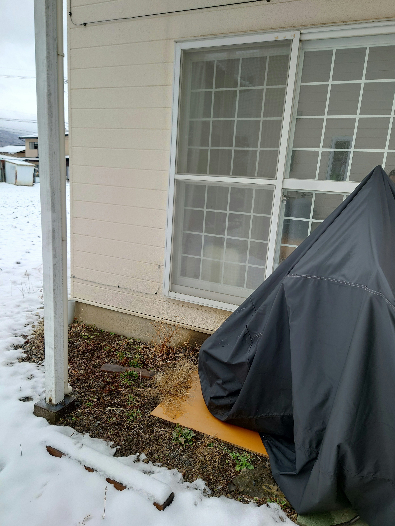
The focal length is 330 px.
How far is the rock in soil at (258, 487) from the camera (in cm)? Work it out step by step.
Edge pixels: (267, 462), (289, 507)
Actual size: about 26.3 cm
Apparent size = sqrt((289 - 267)^2 + (507 - 462)^2) = 50 px
Distance = focal length * actual size / apparent size = 330 * 26.3 / 50 = 173.6 cm
